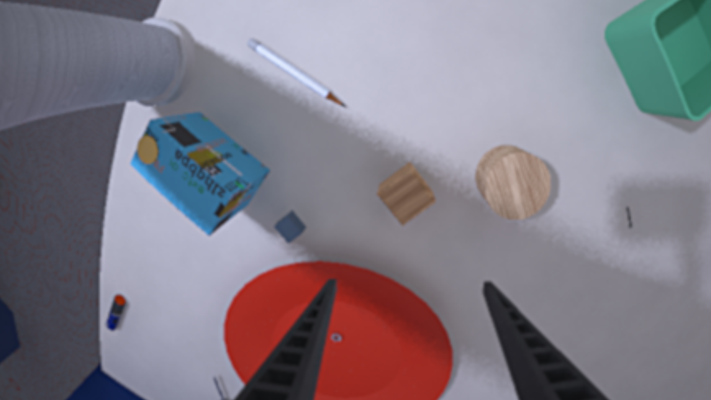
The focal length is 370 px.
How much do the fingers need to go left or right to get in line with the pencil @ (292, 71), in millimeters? It comes to 96 millimeters to the left.
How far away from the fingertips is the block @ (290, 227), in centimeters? The gap is 21.6 centimeters.
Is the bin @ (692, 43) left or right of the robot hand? Easy: right.
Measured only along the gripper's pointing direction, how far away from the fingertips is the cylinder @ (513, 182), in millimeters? Approximately 154 millimeters.
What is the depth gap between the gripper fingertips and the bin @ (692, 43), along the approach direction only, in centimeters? Something like 19.1 centimeters.
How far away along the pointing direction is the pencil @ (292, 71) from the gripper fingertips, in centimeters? 19.4 centimeters or so.
